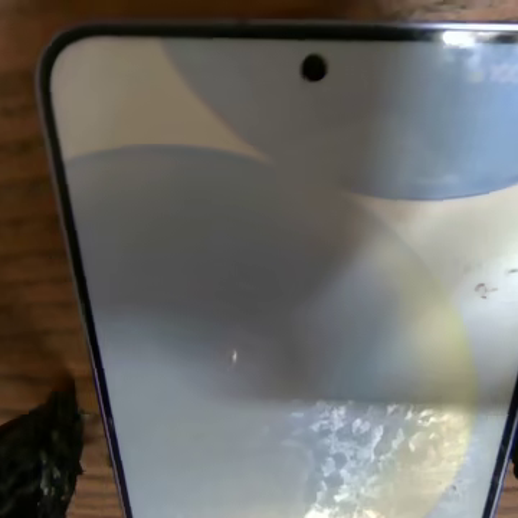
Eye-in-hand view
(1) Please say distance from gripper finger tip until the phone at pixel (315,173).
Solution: 5.3 centimetres.
